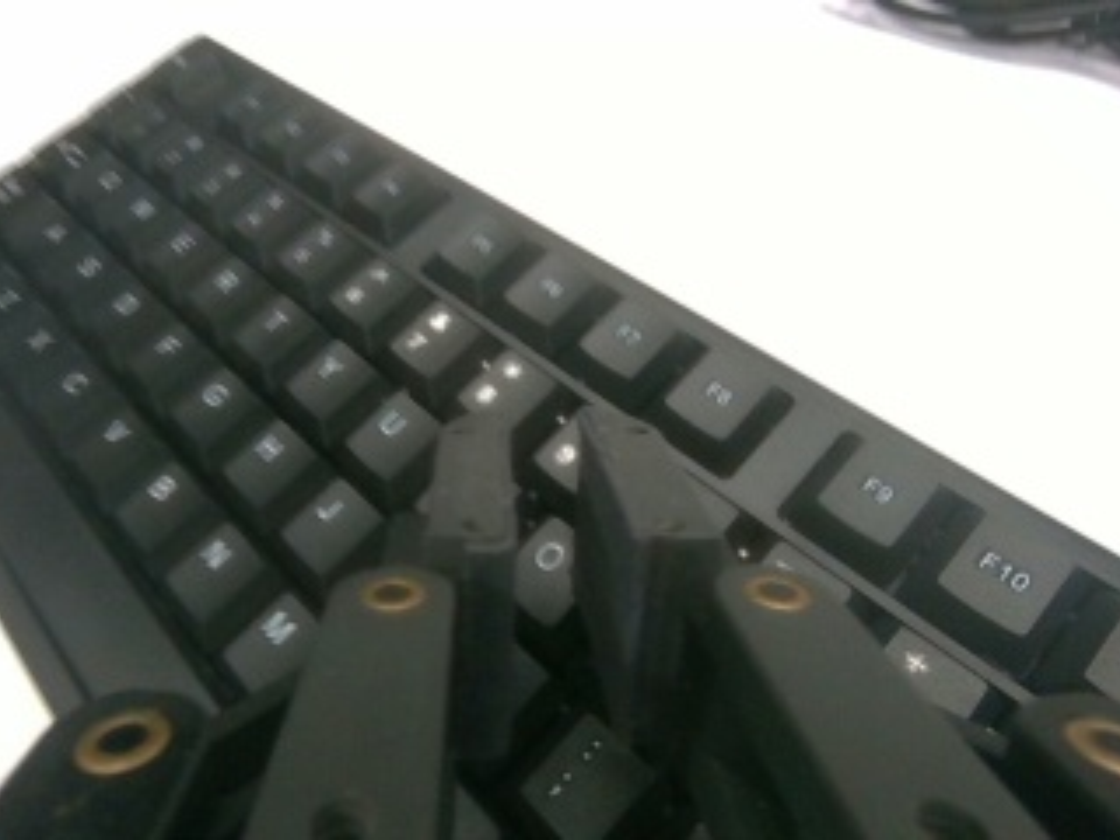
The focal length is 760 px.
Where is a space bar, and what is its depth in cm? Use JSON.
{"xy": [96, 638], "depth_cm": 12.9}
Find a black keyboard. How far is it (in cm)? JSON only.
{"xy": [173, 344], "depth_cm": 15.7}
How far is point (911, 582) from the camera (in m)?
0.107
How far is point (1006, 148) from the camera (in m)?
0.173
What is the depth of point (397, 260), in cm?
16.1
